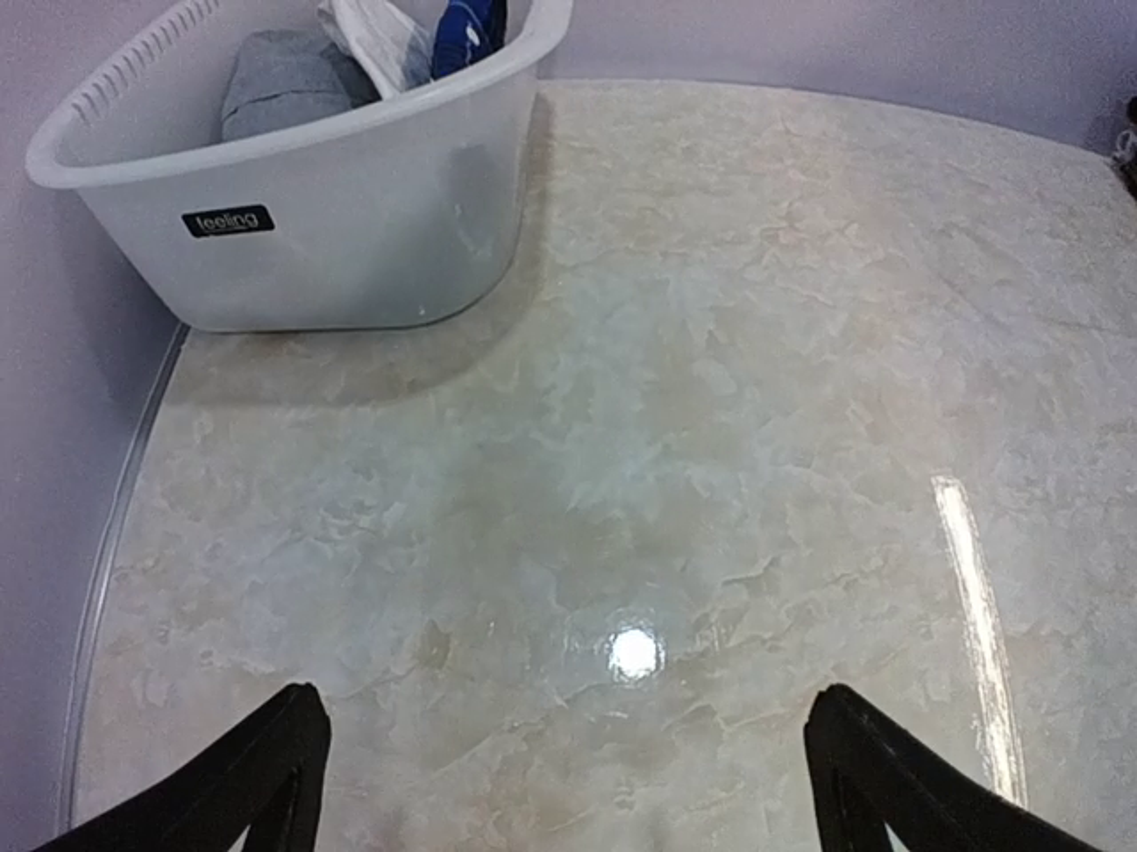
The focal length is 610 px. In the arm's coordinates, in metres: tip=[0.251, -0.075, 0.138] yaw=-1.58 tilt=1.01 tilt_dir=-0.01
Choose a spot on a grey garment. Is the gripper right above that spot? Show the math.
Grey garment: at (294, 78)
Where the gripper would land: (563, 749)
Gap right in the picture ~ -0.175 m
Gap up in the picture ~ 0.347 m
Picture right, in the arm's axes = (cos(yaw), sin(yaw)) = (cos(-1.58), sin(-1.58)) = (-0.009, -1.000)
Picture up, in the arm's axes = (-sin(yaw), cos(yaw)) = (1.000, -0.009)
Move = gap right * picture right + gap up * picture up = -0.175 * (-0.009, -1.000) + 0.347 * (1.000, -0.009) = (0.349, 0.172) m
Goal = tip + move = (0.251, -0.075) + (0.349, 0.172) = (0.600, 0.097) m
Distance to move = sqrt(0.349**2 + 0.172**2) = 0.389 m
Lined up (within 0.02 m)? 0.389 >= 0.02, so no
